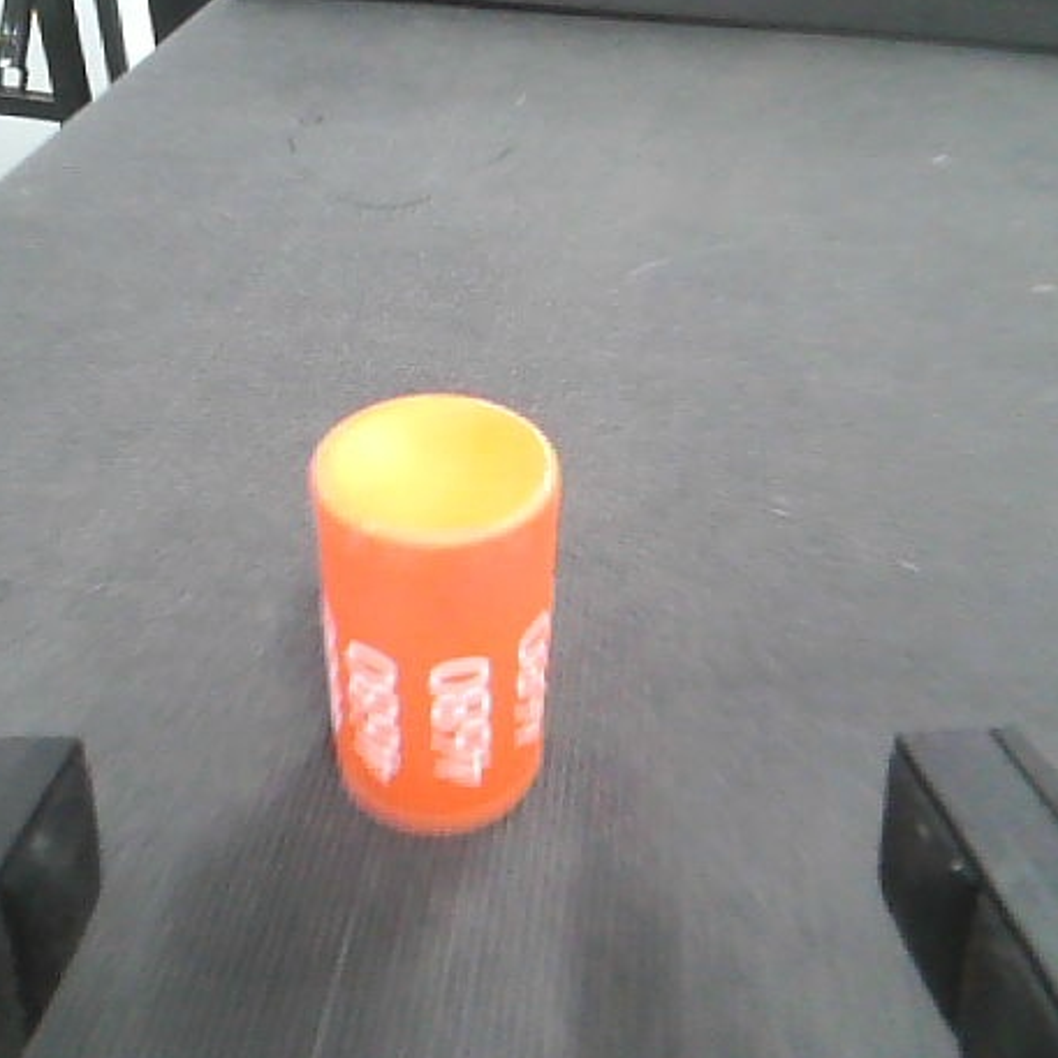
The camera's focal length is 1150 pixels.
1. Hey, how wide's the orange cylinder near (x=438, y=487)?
41 mm.
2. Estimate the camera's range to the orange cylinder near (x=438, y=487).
189 mm.
